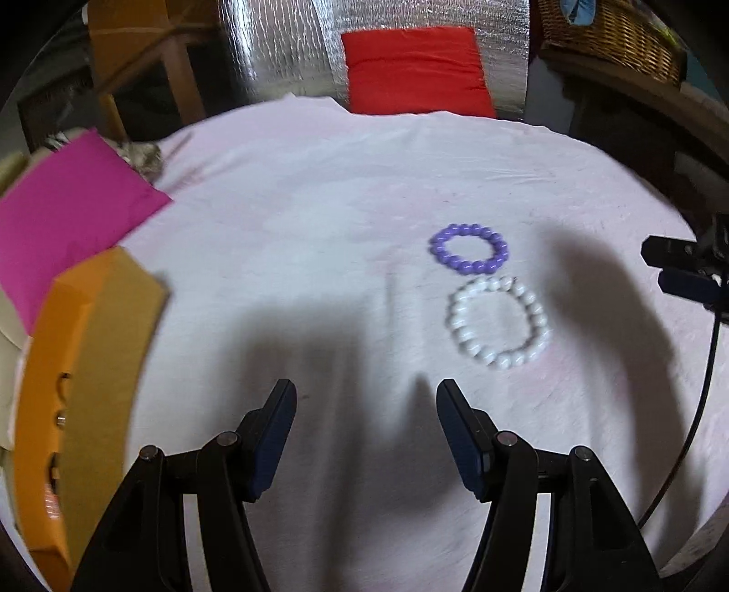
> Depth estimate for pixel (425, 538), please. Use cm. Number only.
9.6
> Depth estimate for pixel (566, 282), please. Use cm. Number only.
16.9
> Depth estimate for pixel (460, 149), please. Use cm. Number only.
32.8
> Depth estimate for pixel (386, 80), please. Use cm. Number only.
55.0
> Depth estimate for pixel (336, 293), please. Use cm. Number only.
18.9
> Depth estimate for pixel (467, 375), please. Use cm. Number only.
14.2
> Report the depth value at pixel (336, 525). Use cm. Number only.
10.4
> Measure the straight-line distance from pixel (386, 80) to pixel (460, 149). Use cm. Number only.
45.3
